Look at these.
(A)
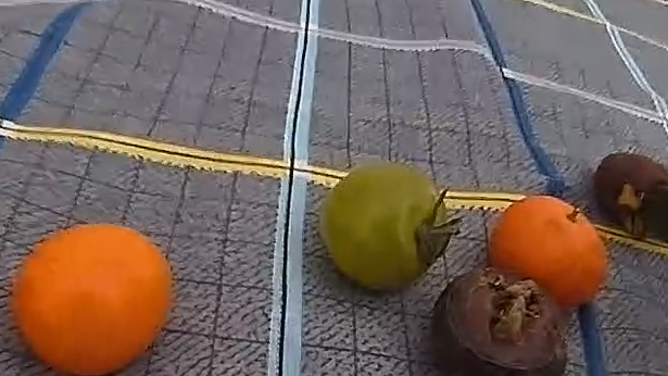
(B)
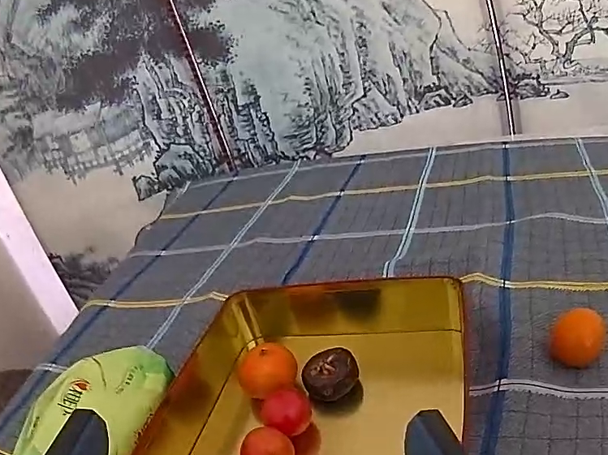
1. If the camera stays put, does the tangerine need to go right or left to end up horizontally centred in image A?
right
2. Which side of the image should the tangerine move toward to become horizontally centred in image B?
left
